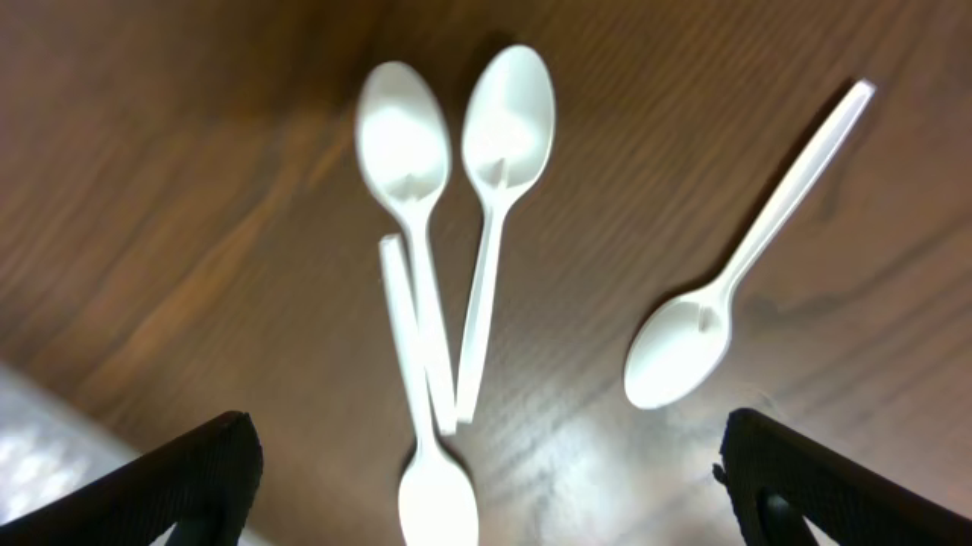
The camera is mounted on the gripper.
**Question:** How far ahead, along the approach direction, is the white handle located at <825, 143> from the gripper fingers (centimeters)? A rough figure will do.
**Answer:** 14cm

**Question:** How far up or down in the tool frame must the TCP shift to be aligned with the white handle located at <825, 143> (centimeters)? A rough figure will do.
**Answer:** up 3cm

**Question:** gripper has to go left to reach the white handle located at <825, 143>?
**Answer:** no

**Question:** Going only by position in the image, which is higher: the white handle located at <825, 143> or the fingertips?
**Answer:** the white handle located at <825, 143>

